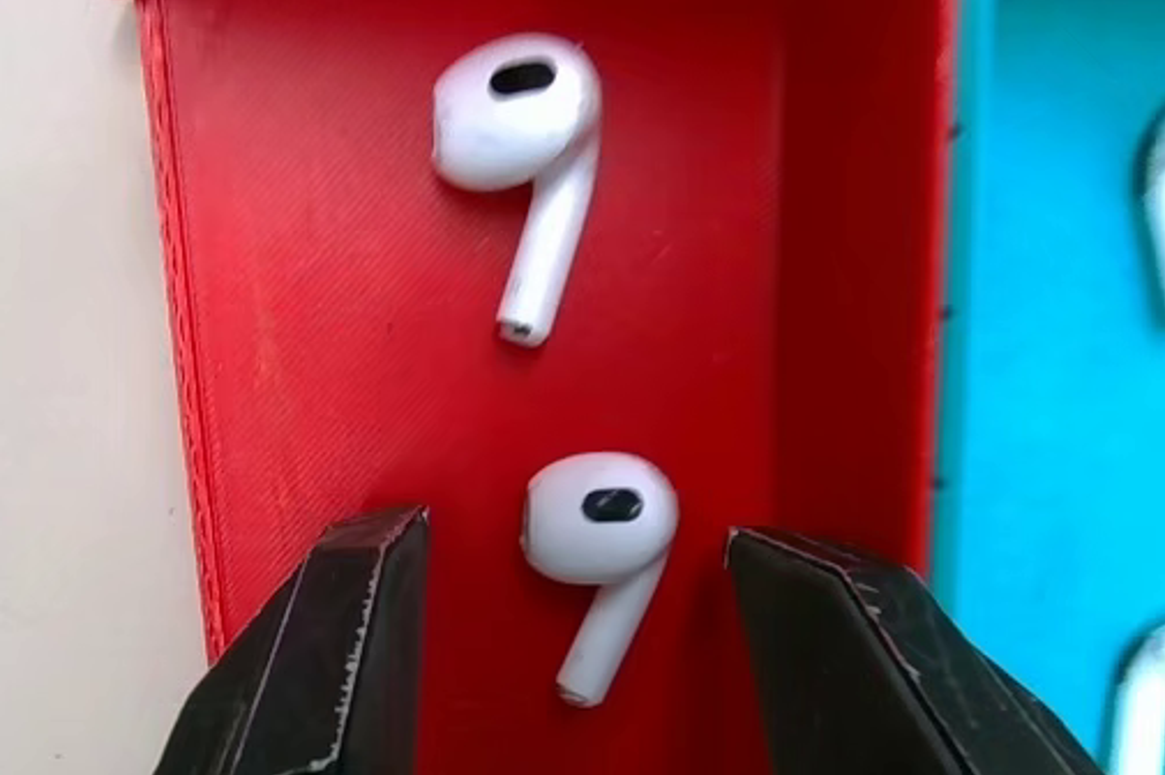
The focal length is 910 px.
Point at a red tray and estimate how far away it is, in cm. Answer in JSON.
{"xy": [741, 340], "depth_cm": 10.9}
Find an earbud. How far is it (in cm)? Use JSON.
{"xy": [603, 510], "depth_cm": 9.8}
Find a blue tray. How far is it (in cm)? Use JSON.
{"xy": [1106, 441], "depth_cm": 12.0}
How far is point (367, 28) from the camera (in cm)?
9.8
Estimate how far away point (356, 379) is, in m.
0.103
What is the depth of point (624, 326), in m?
0.107
